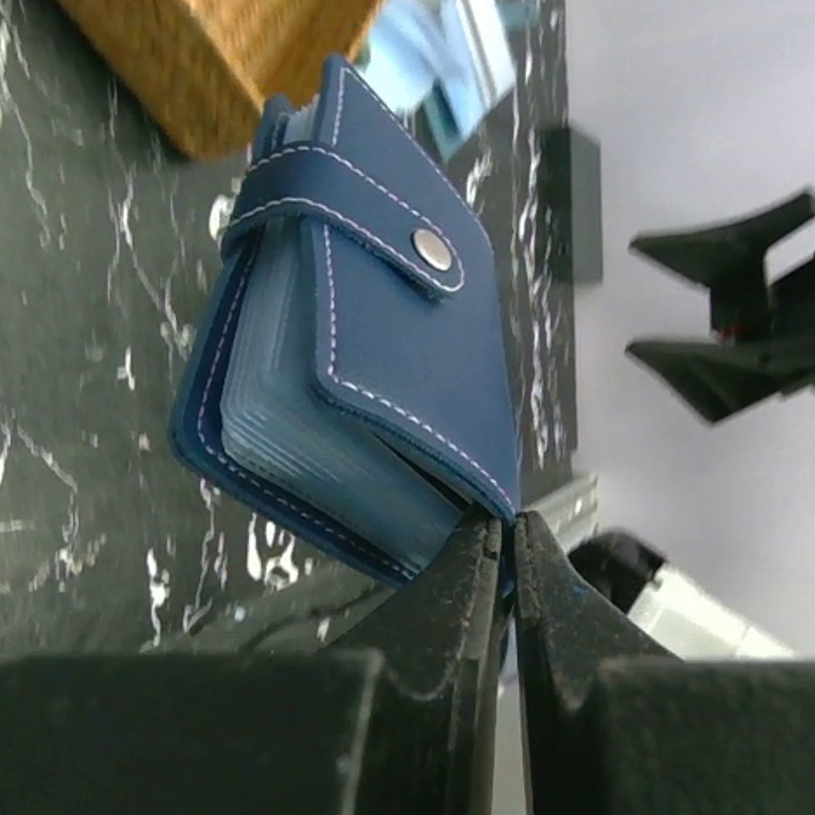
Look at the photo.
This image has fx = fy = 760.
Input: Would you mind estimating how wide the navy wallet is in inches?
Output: 2.2
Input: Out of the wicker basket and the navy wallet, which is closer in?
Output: navy wallet
